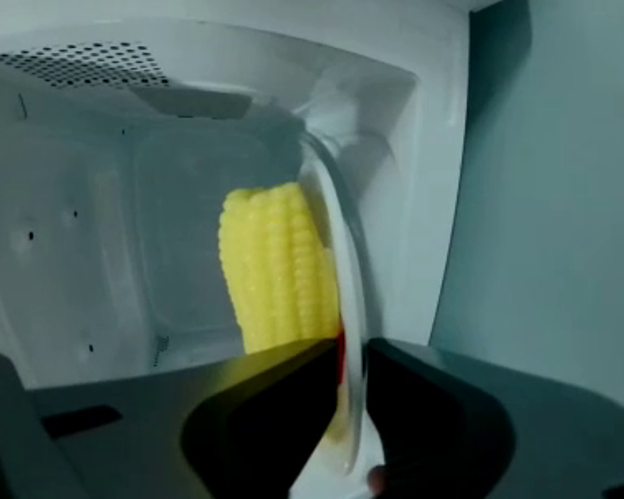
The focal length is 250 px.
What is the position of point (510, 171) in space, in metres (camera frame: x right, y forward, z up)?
(0.079, 0.078, 0.030)

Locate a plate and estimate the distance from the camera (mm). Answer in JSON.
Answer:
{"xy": [328, 236], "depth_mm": 103}

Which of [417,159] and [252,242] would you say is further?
[252,242]

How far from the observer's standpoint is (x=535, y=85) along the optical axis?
59 millimetres

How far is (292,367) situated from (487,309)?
0.088 m

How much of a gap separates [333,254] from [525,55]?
0.115m

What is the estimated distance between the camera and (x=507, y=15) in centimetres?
5.8

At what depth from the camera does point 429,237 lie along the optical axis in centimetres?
9.4

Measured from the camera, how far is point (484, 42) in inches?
2.85

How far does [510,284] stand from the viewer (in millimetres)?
85

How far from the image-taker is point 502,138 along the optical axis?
7.8cm

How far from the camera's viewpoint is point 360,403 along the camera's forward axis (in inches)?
4.07

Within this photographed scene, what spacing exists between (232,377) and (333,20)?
0.111 metres

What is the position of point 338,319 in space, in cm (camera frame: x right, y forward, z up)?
(1.1, 10.5, -3.0)

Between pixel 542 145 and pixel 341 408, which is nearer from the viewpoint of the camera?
pixel 542 145

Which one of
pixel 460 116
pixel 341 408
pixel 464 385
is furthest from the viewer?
pixel 341 408

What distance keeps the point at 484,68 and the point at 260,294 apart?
0.140 metres

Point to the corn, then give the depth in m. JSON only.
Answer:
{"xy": [270, 269], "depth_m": 0.102}

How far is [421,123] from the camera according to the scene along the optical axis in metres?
0.076
